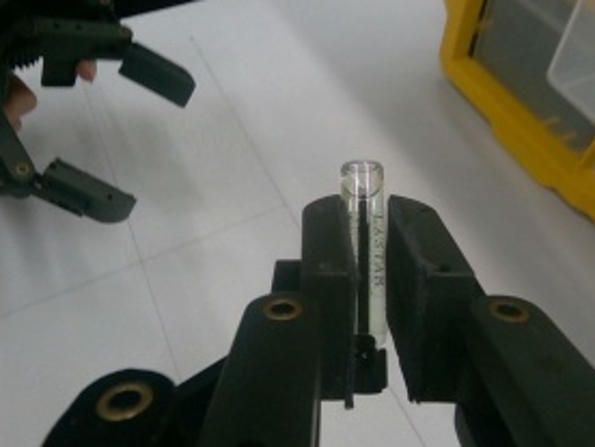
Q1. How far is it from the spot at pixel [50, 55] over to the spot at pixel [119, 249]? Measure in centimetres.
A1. Around 11.2 cm.

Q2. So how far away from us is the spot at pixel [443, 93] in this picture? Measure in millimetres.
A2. Maybe 351 mm.

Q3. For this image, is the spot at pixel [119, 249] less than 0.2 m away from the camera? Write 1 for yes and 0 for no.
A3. 0

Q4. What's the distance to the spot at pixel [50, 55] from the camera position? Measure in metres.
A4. About 0.254 m.

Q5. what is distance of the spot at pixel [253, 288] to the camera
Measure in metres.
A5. Roughly 0.267 m from the viewpoint.

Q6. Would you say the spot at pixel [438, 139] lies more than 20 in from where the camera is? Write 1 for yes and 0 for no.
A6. 0

